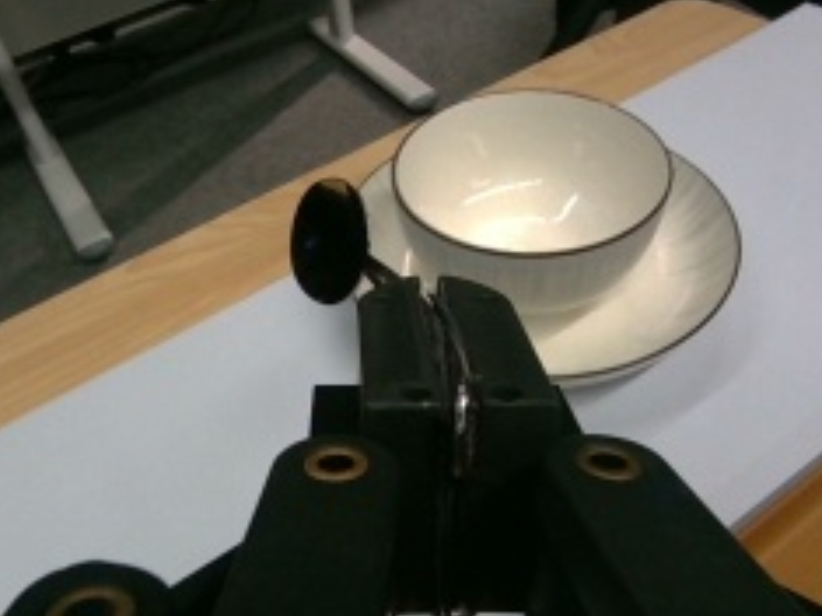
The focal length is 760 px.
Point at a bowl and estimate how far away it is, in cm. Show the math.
Position in the image: (529, 169)
Edges: (407, 136), (650, 244)
Apparent size = √((650 − 407)² + (244 − 136)²) = 266 px
True size ≈ 11.7 cm
Depth = focal length × true size / apparent size = 760 × 11.7 / 266 = 33.4 cm
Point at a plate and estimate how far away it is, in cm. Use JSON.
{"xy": [599, 344], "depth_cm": 32.8}
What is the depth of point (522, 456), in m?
0.082
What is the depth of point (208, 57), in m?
1.931
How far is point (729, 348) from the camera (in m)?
0.331
